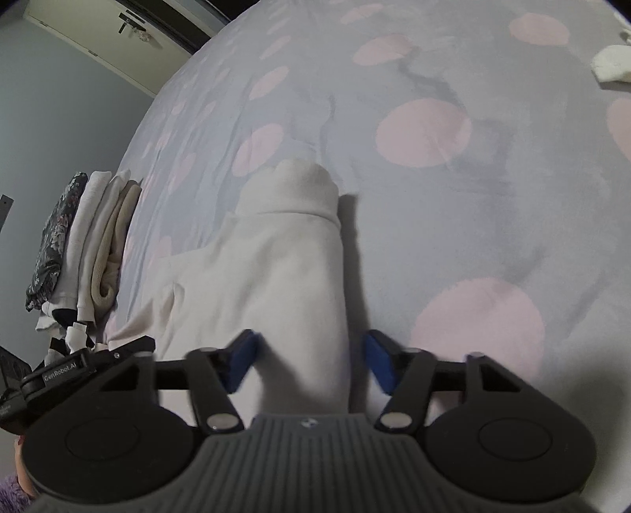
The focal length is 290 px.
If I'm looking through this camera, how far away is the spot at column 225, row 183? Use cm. 30.5
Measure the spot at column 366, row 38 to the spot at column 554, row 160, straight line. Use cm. 26.5
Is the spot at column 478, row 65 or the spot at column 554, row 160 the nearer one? spot at column 554, row 160
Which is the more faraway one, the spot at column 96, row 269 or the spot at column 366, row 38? spot at column 96, row 269
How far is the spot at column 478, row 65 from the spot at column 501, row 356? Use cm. 21.5
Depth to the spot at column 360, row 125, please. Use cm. 21.6
